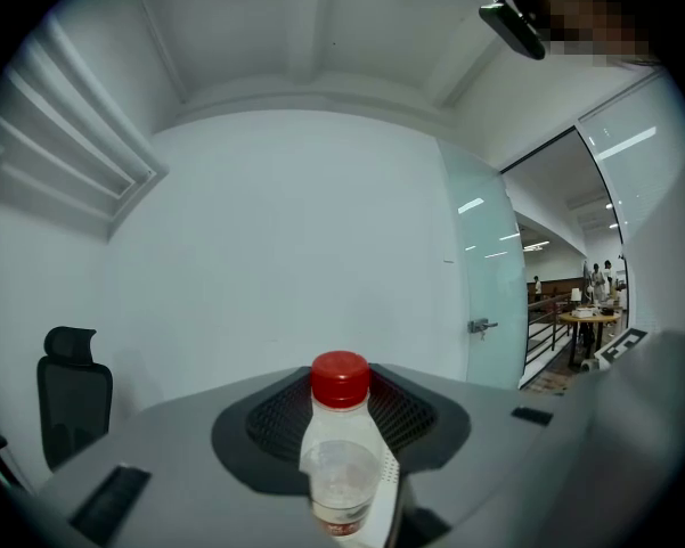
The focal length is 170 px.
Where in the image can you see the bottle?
(343, 468)

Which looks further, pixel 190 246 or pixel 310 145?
pixel 310 145

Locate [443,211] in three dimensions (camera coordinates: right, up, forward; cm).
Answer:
(72.1, 45.0, 109.8)

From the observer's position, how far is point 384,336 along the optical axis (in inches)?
35.01

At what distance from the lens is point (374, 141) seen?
3.495 ft

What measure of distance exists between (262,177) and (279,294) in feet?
2.232

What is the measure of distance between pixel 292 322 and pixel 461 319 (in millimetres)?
1067

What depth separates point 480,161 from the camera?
3.998ft

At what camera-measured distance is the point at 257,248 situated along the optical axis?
816mm

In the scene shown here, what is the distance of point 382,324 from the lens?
89.6 cm

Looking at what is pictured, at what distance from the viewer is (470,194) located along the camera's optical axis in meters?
1.113

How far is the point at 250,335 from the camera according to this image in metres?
0.752

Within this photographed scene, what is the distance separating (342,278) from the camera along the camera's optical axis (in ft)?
2.903

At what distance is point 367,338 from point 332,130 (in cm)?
137.0

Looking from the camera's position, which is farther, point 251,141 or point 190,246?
point 251,141

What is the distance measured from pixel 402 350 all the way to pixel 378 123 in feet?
5.388

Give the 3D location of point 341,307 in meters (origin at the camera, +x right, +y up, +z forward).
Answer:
(-0.006, -0.168, 0.864)

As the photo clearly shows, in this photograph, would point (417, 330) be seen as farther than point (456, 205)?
No
